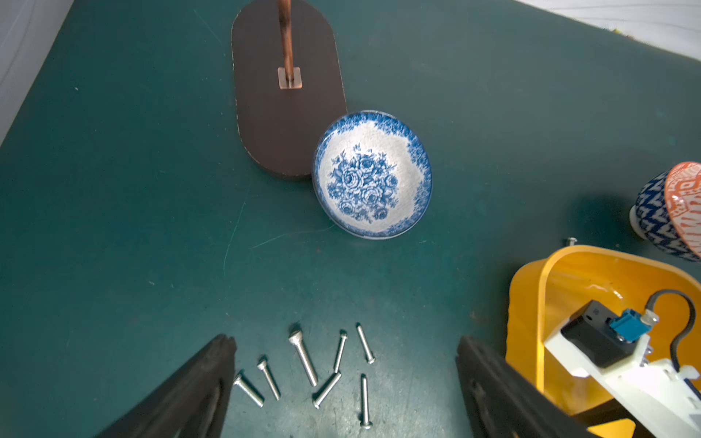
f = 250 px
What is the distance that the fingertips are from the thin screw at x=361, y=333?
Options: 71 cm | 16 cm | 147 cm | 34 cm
16 cm
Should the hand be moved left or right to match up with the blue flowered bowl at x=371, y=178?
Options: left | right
right
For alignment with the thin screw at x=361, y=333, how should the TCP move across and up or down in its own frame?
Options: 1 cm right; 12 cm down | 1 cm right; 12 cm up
1 cm right; 12 cm down
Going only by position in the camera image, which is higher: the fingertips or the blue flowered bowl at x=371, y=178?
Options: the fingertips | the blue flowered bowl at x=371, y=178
the blue flowered bowl at x=371, y=178
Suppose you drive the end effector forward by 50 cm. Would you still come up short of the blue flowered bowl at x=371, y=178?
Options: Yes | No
No
